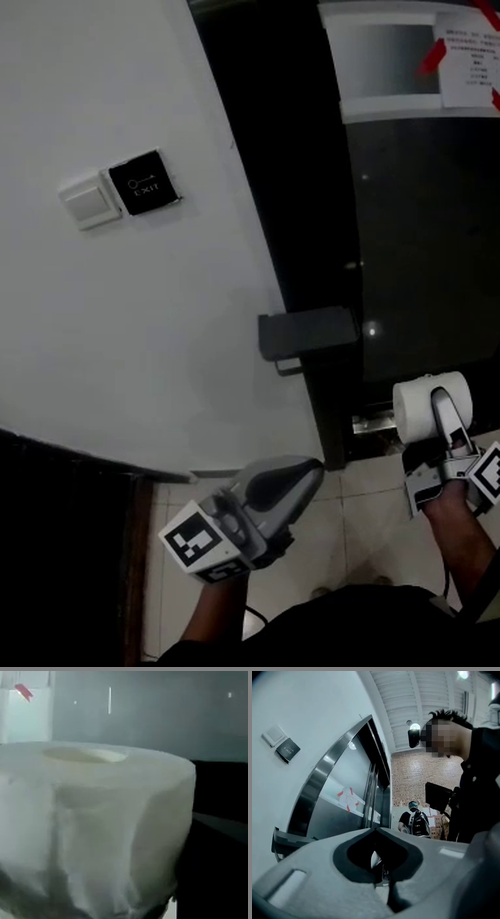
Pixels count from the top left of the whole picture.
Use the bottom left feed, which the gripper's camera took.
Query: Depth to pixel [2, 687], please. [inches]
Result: 19.2 in
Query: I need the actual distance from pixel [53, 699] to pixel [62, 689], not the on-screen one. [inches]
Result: 1.8 in
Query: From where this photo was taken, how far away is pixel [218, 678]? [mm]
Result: 417 mm
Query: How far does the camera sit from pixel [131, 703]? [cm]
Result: 47.0 cm
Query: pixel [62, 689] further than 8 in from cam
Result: yes
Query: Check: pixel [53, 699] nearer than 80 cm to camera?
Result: yes
